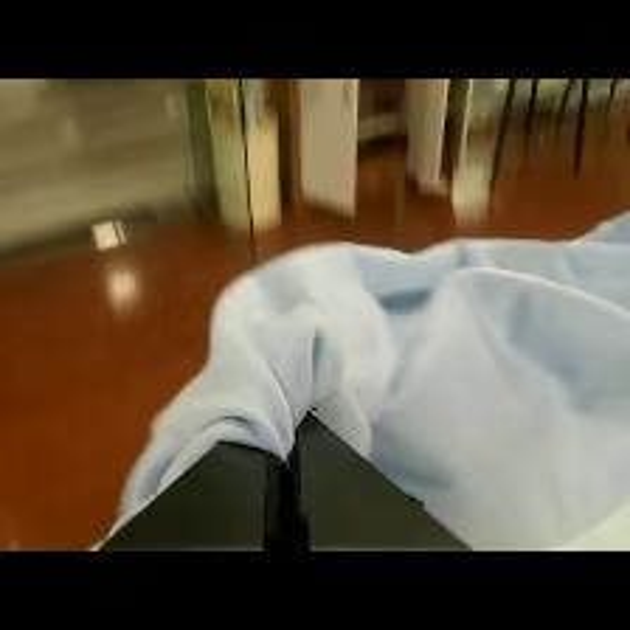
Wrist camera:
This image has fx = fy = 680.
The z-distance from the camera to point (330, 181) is 282.6 cm.
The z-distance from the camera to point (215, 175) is 286.3 cm.
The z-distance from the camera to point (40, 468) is 171.1 cm.
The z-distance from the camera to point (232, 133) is 264.2 cm.
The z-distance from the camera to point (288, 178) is 290.5 cm.
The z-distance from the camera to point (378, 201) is 305.9 cm.
